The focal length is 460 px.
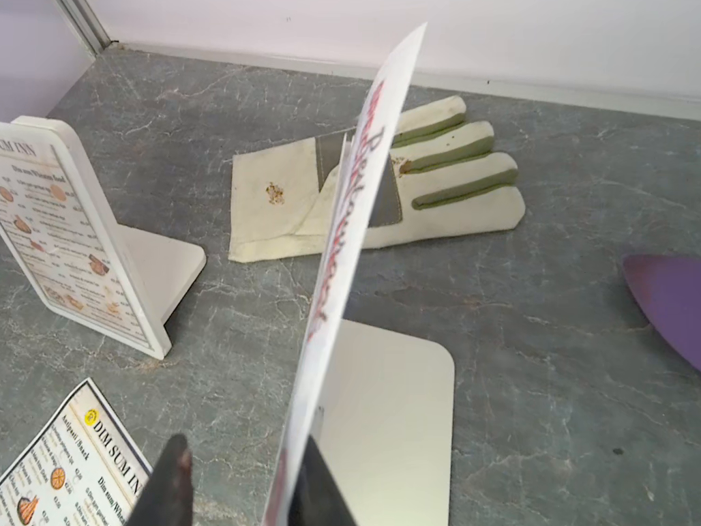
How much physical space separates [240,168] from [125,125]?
20.8 centimetres

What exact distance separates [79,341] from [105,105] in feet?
1.133

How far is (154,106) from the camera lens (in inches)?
22.13

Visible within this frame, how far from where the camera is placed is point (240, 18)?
1.761 feet

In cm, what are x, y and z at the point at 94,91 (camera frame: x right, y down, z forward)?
(-38.4, -24.2, 60.4)

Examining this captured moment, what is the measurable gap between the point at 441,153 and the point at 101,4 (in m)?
0.573

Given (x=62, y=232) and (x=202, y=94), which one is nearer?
(x=62, y=232)

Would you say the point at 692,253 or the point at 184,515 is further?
the point at 692,253

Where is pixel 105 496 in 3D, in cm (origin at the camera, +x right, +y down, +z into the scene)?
(-18.9, 16.9, 34.1)

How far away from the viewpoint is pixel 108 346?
1.320 feet

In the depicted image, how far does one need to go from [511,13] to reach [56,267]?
1.478 ft

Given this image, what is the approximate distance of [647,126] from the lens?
43.7 centimetres

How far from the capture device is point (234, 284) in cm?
41.6

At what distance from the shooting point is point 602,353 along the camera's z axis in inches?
14.12

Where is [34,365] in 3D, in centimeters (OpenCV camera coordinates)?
(-30.7, 9.6, 40.2)

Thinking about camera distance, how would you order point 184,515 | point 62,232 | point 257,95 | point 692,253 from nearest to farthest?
point 184,515
point 62,232
point 692,253
point 257,95

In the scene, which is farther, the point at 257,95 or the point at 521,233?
the point at 257,95

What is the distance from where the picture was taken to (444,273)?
15.63 inches

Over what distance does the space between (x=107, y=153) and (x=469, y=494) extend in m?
0.504

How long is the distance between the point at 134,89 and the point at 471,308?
0.514 meters

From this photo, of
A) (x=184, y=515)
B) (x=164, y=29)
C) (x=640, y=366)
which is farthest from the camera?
(x=164, y=29)

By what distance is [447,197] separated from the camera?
0.418 metres

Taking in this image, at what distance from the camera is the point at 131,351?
15.63 inches
